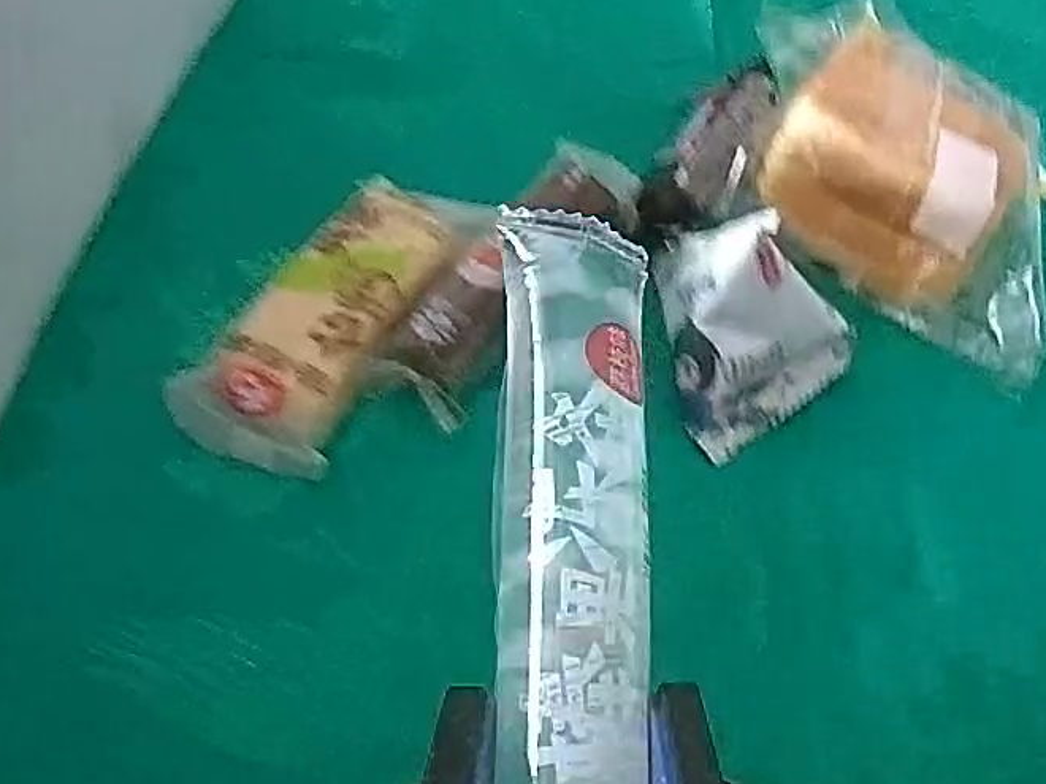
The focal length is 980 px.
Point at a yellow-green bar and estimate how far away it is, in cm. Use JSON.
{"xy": [317, 328], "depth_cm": 21.8}
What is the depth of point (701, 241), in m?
0.25
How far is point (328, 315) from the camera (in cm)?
22.0
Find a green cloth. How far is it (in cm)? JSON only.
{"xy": [1030, 487], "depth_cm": 25.7}
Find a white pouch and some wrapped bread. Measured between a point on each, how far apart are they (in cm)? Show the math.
White pouch: at (753, 328), depth ≈ 23.3 cm
Wrapped bread: at (904, 170), depth ≈ 26.0 cm
Offset across the image ≈ 7.3 cm
Depth offset = 26.0 - 23.3 = 2.7 cm
Total distance = √(offset across the image² + depth offset²) = √(7.3² + 2.7²) = 7.8 cm
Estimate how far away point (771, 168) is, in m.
0.27
